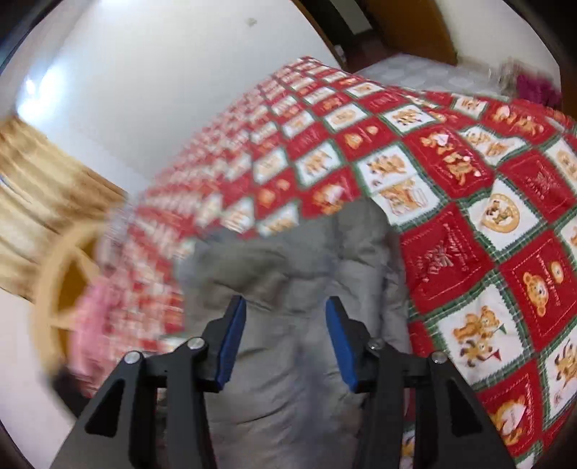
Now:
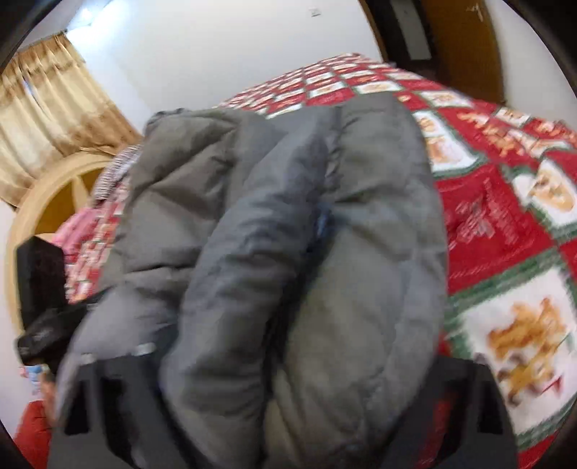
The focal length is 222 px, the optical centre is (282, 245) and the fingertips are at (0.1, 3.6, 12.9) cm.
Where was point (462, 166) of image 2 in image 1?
[429, 210]
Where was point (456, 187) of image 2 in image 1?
[425, 232]
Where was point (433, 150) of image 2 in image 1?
[406, 196]
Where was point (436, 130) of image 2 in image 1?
[406, 171]
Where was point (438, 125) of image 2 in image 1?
[407, 162]
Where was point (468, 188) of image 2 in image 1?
[433, 233]
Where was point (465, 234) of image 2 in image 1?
[435, 267]
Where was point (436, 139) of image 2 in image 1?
[407, 182]
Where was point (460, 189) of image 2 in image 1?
[428, 234]
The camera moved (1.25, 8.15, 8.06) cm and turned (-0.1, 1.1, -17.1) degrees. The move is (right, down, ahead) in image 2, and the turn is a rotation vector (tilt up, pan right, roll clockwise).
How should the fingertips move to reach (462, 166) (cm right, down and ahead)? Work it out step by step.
Match in image 1: (429, 210)
Lens distortion: too large to triangulate
Depth by eye ≈ 13.8 cm
Right of the camera ≈ 16.1 cm
Down from the camera ≈ -7.0 cm
From the fingertips = (right, down, depth) − fingertips = (16.1, -7.0, 13.8) − (0.1, 3.6, 12.9) = (16.0, -10.6, 0.9) cm
Between the fingers? no
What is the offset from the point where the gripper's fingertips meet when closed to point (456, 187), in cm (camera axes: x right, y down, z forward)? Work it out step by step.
Match in image 1: (425, 232)
Lens distortion: too large to triangulate
Depth by eye ≈ 13.2 cm
Right of the camera ≈ 14.0 cm
Down from the camera ≈ -4.6 cm
From the fingertips = (right, down, depth) − fingertips = (14.0, -4.6, 13.2) − (0.1, 3.6, 12.9) = (13.9, -8.2, 0.3) cm
Between the fingers? no
